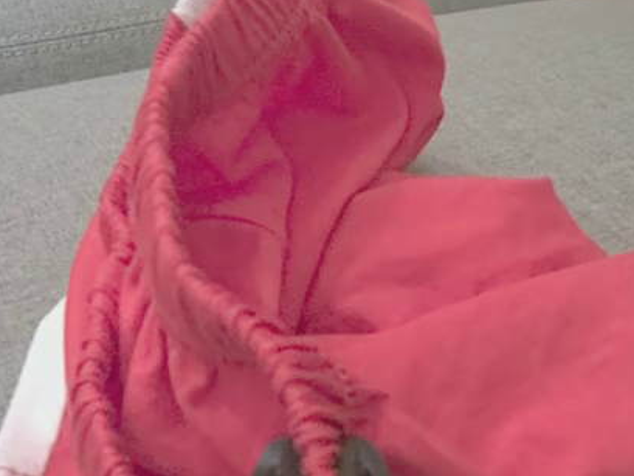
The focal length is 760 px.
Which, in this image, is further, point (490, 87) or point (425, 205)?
point (490, 87)

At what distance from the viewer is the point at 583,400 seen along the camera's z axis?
5.26 inches

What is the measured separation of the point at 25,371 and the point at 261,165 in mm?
72

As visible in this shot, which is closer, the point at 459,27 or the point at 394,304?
the point at 394,304

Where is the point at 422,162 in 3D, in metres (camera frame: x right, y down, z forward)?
(0.036, -0.025, 0.267)

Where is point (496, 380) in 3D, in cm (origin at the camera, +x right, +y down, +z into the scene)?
(3.3, 2.6, 13.6)

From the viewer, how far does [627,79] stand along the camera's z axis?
1.116ft

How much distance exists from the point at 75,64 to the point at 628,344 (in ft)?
1.33

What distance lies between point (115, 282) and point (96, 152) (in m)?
0.14

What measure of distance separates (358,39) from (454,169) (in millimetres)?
74

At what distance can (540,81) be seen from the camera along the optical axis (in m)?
0.33

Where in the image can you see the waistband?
(234, 303)

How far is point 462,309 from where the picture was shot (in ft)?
0.47

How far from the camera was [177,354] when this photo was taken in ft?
0.42

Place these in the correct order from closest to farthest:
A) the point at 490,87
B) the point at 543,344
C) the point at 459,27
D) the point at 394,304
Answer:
the point at 543,344 → the point at 394,304 → the point at 490,87 → the point at 459,27

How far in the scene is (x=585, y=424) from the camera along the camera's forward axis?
13.1cm

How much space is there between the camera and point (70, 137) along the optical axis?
0.926 ft

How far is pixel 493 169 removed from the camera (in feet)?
0.86
